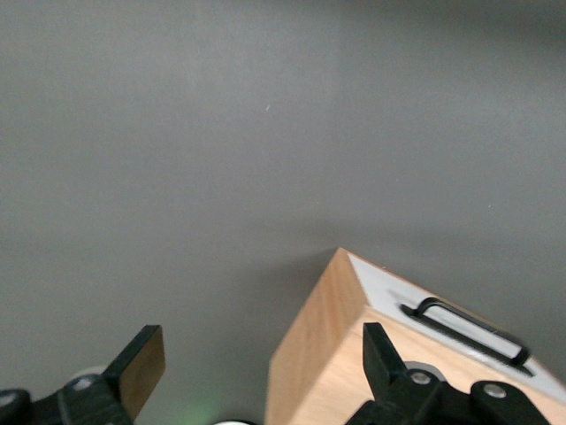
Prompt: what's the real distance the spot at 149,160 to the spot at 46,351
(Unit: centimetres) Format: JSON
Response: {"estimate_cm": 42.5}

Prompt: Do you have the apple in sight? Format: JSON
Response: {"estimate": false}

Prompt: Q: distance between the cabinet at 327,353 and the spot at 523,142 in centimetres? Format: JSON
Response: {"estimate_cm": 45.0}

